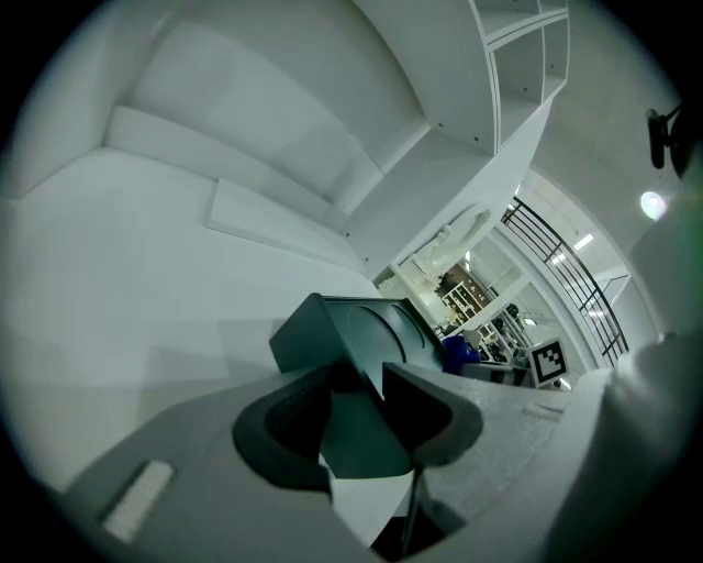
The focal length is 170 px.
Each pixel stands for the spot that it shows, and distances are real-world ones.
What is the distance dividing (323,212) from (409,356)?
464 mm

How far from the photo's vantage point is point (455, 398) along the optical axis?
0.183ft

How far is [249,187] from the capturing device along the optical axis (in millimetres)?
319

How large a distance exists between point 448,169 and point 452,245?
1.014 m

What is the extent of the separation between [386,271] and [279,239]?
0.871m

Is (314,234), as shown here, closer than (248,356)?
No

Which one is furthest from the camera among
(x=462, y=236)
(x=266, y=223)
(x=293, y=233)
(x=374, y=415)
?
(x=462, y=236)

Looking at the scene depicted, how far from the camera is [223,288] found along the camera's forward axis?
150mm

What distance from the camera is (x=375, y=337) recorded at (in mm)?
163

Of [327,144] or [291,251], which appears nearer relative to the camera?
[291,251]

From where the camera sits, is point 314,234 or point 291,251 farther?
point 314,234

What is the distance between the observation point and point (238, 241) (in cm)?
21.3

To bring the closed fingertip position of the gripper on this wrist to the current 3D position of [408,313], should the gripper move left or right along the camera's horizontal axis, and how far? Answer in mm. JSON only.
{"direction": "right", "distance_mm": 91}

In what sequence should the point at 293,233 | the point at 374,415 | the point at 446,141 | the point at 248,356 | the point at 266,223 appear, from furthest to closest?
the point at 446,141 > the point at 293,233 > the point at 266,223 > the point at 248,356 > the point at 374,415

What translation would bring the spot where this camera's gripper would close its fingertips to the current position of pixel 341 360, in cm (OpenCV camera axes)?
(-1.6, 0.3, 0.4)

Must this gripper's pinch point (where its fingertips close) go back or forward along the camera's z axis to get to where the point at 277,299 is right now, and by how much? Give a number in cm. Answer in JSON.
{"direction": "forward", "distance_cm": 8.9}

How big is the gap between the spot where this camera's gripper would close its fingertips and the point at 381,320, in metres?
0.093

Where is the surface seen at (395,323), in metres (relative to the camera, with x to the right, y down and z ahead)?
(0.059, 0.056, 0.219)

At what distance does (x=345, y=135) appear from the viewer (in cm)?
35.7

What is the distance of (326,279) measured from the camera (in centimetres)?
32.2

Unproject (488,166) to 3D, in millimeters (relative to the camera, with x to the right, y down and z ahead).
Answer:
(358, -308, 310)

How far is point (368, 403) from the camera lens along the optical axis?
0.100 metres

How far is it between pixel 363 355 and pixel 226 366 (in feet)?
0.377

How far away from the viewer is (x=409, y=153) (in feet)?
1.470

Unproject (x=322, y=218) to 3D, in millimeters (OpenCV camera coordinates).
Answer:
(-96, -207, 502)

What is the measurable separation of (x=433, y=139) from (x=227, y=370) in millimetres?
704

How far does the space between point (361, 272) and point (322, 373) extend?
401mm
